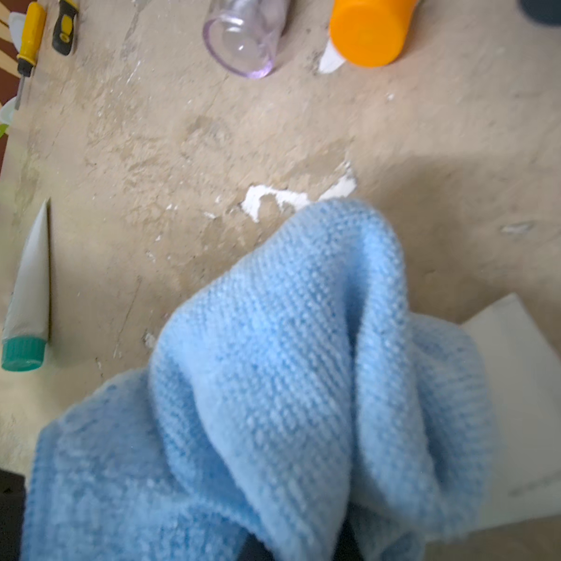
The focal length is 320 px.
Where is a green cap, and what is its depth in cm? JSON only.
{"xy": [22, 349], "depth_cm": 25.9}
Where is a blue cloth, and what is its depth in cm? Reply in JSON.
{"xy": [281, 372], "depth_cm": 7.0}
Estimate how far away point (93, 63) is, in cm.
30.3
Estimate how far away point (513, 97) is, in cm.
9.7
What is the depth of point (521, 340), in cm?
8.9
